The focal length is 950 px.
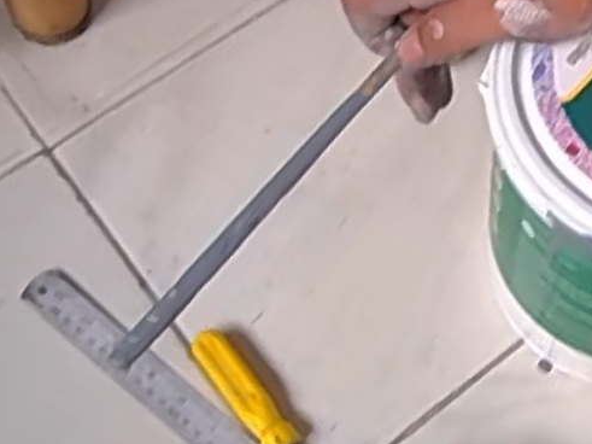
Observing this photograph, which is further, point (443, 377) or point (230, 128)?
point (230, 128)

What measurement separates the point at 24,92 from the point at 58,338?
18.1 cm

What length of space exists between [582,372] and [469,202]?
129 millimetres

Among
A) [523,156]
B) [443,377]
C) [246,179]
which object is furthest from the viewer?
[246,179]

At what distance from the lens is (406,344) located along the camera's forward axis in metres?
0.575

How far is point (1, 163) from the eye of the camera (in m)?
0.674

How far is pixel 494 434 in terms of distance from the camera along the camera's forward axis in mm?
543

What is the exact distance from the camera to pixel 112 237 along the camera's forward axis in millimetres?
634

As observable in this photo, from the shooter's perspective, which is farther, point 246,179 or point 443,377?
point 246,179

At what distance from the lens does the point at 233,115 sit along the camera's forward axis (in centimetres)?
65.9

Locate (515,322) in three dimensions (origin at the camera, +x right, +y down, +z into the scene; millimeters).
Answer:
(131, 61, 561)

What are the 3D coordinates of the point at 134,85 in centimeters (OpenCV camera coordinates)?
(-11.0, -9.5, 68.1)

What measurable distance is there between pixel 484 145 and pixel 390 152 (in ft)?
0.203

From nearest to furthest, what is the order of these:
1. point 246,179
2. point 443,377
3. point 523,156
point 523,156 → point 443,377 → point 246,179

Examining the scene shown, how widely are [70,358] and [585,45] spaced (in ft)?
1.254

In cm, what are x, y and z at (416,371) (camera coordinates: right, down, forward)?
(7.2, 8.9, 56.6)

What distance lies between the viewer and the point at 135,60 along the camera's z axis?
691 mm

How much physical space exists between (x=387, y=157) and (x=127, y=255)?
0.178 m

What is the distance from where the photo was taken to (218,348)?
576 mm

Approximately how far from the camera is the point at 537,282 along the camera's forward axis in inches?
18.80

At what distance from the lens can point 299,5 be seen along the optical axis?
68.5cm

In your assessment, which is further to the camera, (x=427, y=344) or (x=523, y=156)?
(x=427, y=344)

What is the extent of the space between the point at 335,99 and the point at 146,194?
0.140 metres
